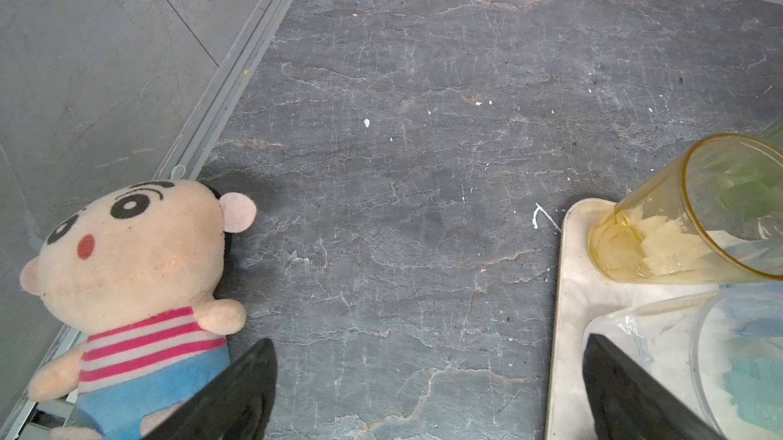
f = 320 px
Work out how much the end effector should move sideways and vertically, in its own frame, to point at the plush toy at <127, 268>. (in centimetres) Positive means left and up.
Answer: 19.9, -5.4
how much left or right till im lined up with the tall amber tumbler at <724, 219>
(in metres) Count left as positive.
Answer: -0.212
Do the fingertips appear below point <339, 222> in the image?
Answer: yes
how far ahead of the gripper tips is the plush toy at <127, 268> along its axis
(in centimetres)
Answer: 9.9
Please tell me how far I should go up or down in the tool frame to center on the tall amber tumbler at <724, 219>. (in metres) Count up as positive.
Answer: -0.039
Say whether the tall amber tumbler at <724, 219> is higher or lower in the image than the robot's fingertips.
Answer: higher
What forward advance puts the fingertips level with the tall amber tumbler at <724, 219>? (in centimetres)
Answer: 13.1
